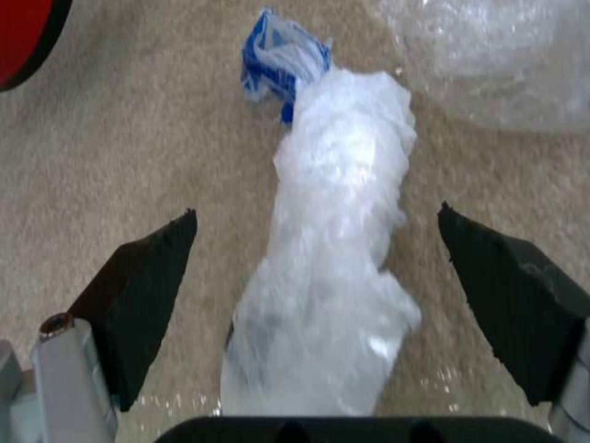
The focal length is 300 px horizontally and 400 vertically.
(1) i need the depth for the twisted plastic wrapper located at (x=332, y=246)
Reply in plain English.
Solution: The twisted plastic wrapper located at (x=332, y=246) sits about 3.3 in away.
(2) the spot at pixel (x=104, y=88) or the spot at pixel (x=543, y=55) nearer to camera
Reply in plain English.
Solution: Going with the spot at pixel (x=543, y=55).
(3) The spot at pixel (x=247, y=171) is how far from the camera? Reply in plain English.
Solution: I'd say 6.7 in.
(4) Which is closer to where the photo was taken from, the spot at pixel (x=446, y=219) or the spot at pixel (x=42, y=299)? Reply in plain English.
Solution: The closer one is the spot at pixel (x=446, y=219).
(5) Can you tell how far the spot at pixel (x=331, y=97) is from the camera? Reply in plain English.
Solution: The spot at pixel (x=331, y=97) sits about 4.3 in away.
